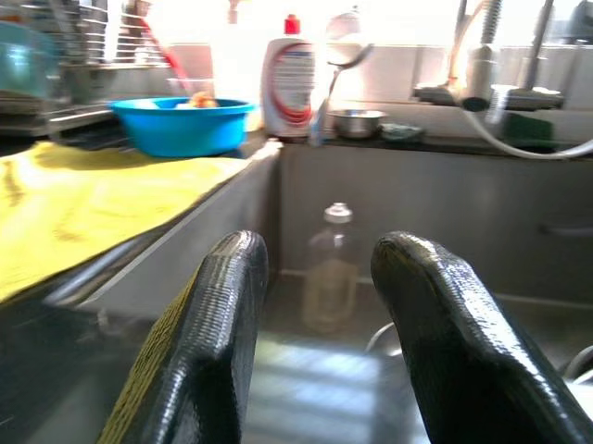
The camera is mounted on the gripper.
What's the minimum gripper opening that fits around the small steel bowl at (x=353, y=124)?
Roughly 4.2 centimeters.

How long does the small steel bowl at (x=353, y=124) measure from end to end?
Roughly 6.3 centimeters.

